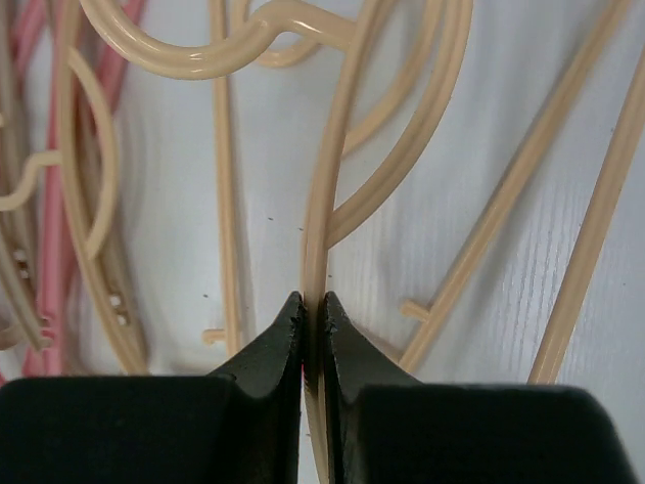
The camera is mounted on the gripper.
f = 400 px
What's the as-the-crow-flies distance from the point at (538, 361) to the point at (196, 13) in m? Tell me briefly.

Close to 0.290 metres.

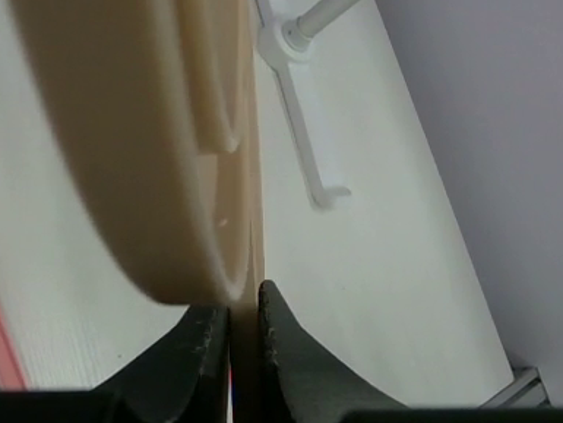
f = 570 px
What's the as-the-crow-flies distance from the point at (24, 155) to the point at (389, 56) in m? Tell me briefly.

Close to 0.521 metres.

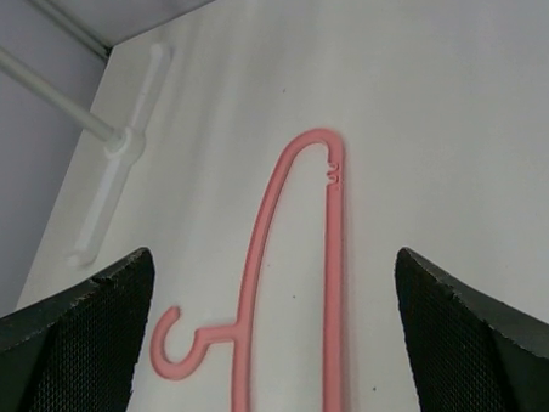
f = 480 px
What's the as-the-crow-flies distance from the point at (119, 270) to the point at (140, 16) in m? Tell me briefly.

Close to 0.862 metres.

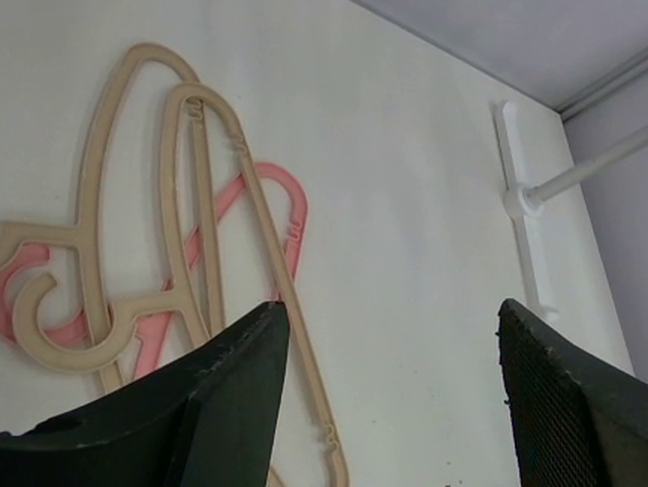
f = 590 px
What's the as-the-crow-flies distance from the point at (74, 354) to the point at (54, 158) in m? Tell me briefly.

Close to 0.163 metres.

